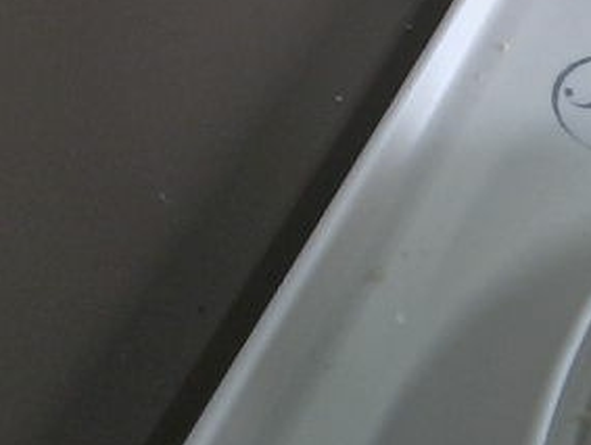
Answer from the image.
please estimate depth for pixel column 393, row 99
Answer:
Somewhere near 8.2 in.
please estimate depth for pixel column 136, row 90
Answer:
Somewhere near 7.9 in.
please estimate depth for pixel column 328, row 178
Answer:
Somewhere near 7.9 in.
